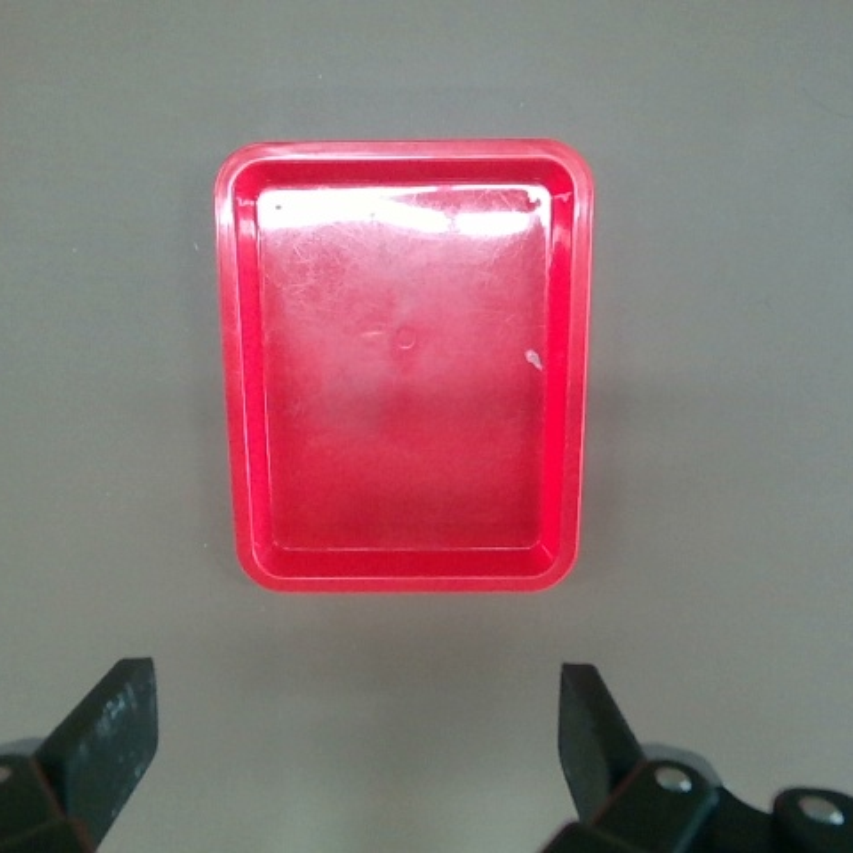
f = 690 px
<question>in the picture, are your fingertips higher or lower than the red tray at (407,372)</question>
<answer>In the picture, the fingertips appear lower than the red tray at (407,372).</answer>
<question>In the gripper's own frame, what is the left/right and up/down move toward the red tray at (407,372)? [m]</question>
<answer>The gripper should go 0.011 m to the right and 0.061 m up.</answer>
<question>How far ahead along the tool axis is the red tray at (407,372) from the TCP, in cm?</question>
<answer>Something like 37.7 cm.</answer>
